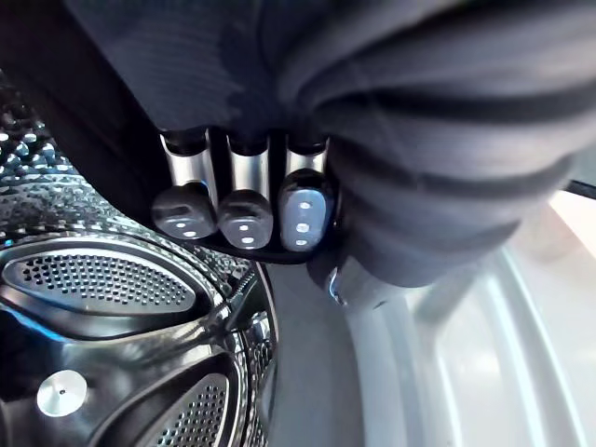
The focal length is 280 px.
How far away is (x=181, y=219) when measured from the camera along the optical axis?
9.0 centimetres

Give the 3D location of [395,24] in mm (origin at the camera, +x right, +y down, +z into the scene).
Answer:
(15, -34, 46)

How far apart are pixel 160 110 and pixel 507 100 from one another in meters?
0.08

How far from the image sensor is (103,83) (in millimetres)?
81

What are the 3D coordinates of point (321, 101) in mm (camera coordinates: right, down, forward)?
(4, -31, 67)

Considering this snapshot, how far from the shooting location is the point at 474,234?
0.07 metres

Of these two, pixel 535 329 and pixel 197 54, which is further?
pixel 535 329

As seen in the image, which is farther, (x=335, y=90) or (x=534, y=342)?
(x=534, y=342)

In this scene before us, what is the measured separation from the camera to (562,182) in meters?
0.06

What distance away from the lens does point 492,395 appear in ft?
0.30

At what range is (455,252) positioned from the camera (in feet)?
0.27

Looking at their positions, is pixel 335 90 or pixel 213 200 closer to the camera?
pixel 335 90

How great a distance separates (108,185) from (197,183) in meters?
0.04

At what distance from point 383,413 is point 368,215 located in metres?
0.09

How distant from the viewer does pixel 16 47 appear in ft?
0.23

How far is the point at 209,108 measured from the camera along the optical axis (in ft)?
0.25

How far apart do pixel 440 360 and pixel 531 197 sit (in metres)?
0.06

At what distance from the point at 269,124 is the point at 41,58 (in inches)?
2.38

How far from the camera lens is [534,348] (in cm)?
9.3

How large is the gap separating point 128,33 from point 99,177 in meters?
0.06

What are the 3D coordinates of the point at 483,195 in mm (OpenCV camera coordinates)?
(40, -8, 63)
